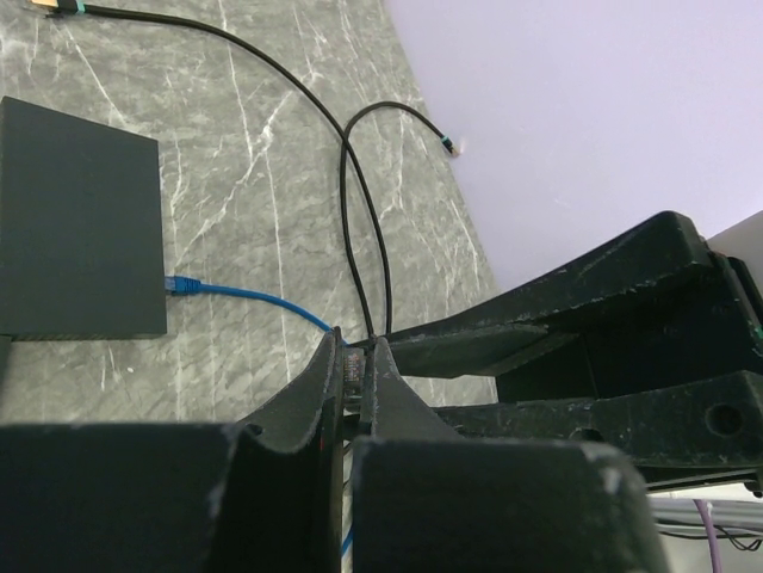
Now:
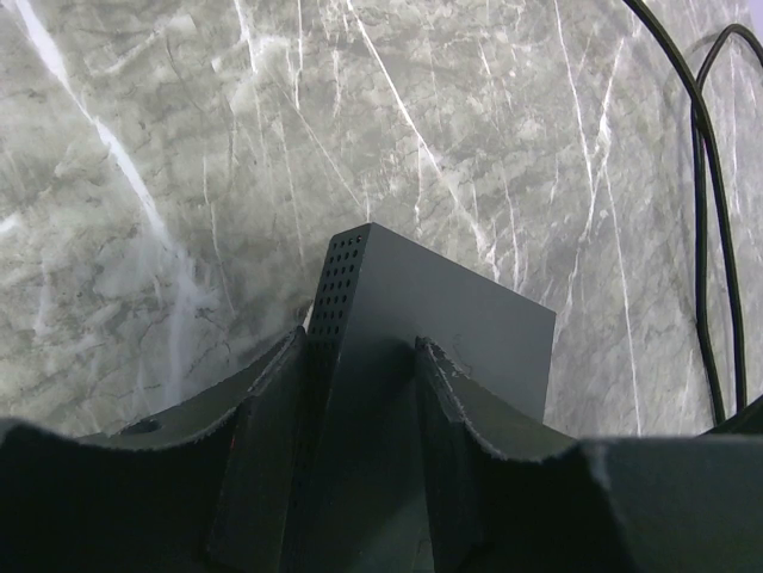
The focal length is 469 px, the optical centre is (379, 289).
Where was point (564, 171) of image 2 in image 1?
[227, 145]
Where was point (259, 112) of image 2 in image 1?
[3, 70]
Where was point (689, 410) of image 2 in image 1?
[336, 304]
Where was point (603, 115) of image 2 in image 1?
[267, 125]
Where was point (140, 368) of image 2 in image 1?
out of view
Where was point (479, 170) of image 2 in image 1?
[156, 129]
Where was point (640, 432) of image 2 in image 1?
[284, 299]
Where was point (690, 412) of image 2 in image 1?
[337, 306]
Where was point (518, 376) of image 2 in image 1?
[144, 207]
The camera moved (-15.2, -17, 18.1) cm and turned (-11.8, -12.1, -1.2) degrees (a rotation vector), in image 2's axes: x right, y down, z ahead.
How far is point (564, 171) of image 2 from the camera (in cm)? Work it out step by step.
Same point in image 1: (227, 145)
Lens distortion: small
Without the rotation = (227, 145) rotated by (11.8, 12.1, 1.2) degrees = (327, 38)
Parallax in x = 327 - 564 = -237 px
Pixels from centre = 327 - 379 = -52 px
Depth = (focal length × move right - pixels from centre × move ahead) / parallax = (469 × (-15.2) - (-52) × 18.1) / (-237) = (-7128.8 - (-941.2)) / (-237) = -6187.6 / (-237) = 26.1 cm
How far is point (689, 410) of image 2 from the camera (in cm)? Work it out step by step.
Same point in image 1: (336, 304)
Lens distortion: small
Without the rotation = (336, 304) rotated by (11.8, 12.1, 1.2) degrees = (437, 206)
Parallax in x = 437 - 689 = -252 px
Pixels from centre = 437 - 379 = 58 px
Depth = (focal length × move right - pixels from centre × move ahead) / parallax = (469 × (-15.2) - 58 × 18.1) / (-252) = (-7128.8 - 1049.8) / (-252) = -8178.6 / (-252) = 32.5 cm
